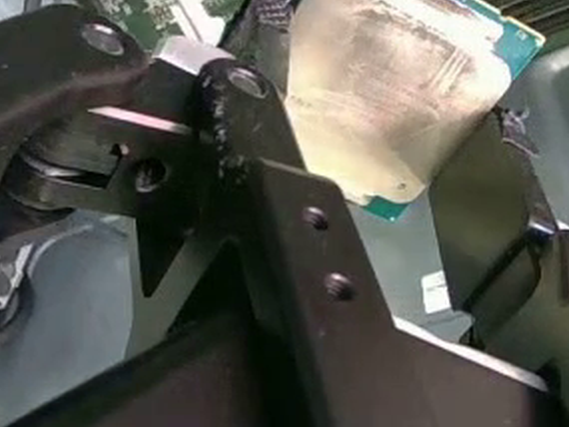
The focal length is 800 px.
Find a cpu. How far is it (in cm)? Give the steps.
Location: (398, 94)
Endpoints: (288, 26), (468, 130)
Size in pixels = sqrt((468 - 288)**2 + (130 - 26)**2) = 208 px
Physical size ~ 4.0 cm
Depth = focal length * physical size / size in pixels = 800 * 4.0 / 208 = 15.4 cm
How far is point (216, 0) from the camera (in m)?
0.317
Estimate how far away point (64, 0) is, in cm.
31.5
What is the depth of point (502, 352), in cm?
11.2
